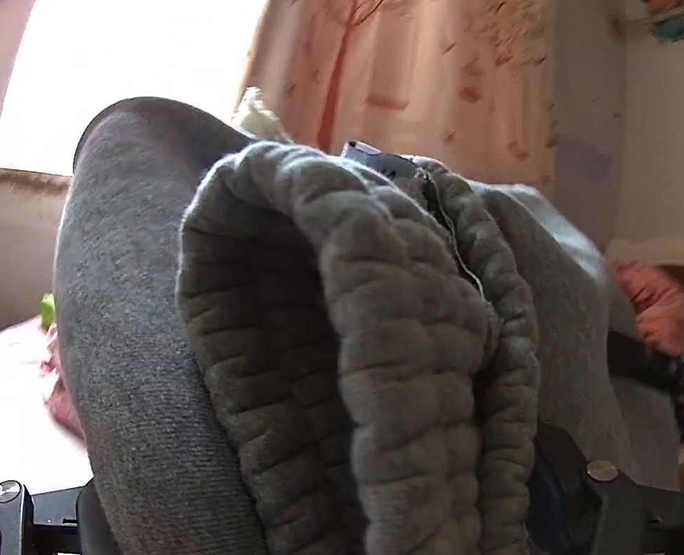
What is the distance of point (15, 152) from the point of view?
0.858m

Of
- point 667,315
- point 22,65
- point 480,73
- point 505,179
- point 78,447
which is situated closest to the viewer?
point 78,447

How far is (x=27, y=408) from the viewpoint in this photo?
18.58 inches

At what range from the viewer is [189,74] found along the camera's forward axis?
37.15 inches

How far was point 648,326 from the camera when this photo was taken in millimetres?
709

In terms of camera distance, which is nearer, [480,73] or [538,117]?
[480,73]

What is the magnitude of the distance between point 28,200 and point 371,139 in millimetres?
945

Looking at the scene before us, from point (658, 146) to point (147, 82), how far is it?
1.891m

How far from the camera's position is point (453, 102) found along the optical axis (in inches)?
43.06

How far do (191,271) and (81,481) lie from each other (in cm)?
45.8

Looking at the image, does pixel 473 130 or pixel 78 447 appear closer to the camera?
pixel 78 447

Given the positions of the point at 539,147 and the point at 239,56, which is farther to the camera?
the point at 539,147

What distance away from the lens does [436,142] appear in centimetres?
112.2

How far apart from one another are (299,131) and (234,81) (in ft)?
0.715

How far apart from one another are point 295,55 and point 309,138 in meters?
0.233

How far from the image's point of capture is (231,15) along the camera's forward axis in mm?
932

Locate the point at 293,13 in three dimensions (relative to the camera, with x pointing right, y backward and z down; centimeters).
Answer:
(-13.0, -95.9, -67.4)

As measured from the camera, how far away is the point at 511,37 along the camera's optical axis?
1.265 metres

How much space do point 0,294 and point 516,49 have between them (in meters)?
1.789

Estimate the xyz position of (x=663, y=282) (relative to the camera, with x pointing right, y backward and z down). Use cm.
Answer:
(72.6, -78.6, 1.6)

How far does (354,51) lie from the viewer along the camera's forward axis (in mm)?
1141

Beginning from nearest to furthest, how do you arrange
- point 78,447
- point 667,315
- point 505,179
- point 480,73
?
point 78,447 < point 667,315 < point 480,73 < point 505,179

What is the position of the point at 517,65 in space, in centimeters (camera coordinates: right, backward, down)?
(60.6, -128.8, -73.8)
